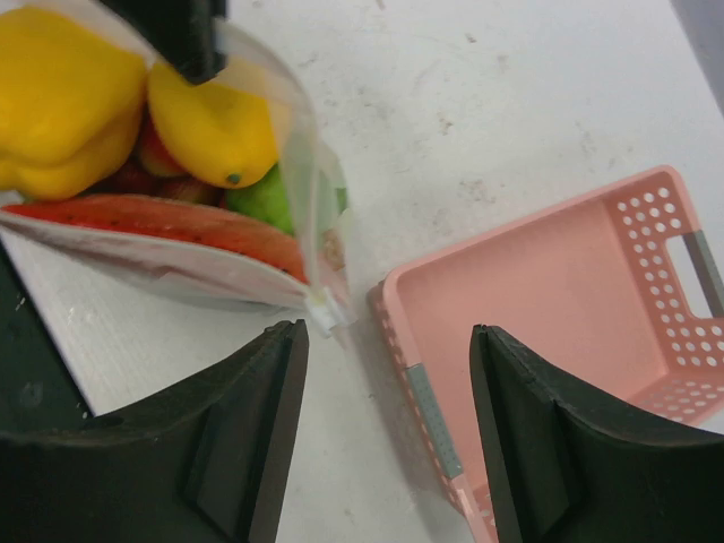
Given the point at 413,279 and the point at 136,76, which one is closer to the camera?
the point at 136,76

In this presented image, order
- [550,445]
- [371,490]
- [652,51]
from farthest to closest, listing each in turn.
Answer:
[652,51] → [371,490] → [550,445]

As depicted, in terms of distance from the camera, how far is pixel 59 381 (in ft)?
1.123

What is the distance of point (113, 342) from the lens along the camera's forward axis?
0.354m

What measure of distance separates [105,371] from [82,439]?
0.324 metres

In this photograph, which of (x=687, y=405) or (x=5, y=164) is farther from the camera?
(x=687, y=405)

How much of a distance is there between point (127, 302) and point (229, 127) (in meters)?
0.189

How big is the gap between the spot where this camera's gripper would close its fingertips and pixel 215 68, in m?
0.116

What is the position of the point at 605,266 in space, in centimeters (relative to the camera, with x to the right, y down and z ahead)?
(24.2, -0.5, 47.0)

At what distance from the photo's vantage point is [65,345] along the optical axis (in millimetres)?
345

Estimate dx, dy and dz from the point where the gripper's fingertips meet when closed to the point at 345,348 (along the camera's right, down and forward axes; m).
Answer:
(-0.020, 0.044, 0.247)

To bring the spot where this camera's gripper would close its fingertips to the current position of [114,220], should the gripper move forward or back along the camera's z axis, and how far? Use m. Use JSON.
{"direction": "forward", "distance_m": 0.086}

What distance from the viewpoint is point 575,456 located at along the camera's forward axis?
0.065 metres

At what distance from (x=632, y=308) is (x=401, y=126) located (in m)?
0.291

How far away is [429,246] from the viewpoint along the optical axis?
42.6cm

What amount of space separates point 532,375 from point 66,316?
13.57 inches

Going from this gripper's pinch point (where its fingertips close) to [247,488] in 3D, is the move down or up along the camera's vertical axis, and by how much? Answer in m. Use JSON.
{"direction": "down", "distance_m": 0.023}

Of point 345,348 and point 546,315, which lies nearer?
point 345,348

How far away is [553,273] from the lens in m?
0.453

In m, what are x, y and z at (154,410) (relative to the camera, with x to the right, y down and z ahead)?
(-0.033, 0.022, 0.082)

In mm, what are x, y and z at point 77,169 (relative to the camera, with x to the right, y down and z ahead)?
(-130, -47, 234)

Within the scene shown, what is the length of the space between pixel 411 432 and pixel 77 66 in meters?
0.330

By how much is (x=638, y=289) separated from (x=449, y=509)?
0.282m

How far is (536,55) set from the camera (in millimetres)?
482

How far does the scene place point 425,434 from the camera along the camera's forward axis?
38.6 centimetres

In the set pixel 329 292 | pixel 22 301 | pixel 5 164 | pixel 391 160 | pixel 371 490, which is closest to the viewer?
pixel 329 292

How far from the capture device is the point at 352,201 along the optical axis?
412mm
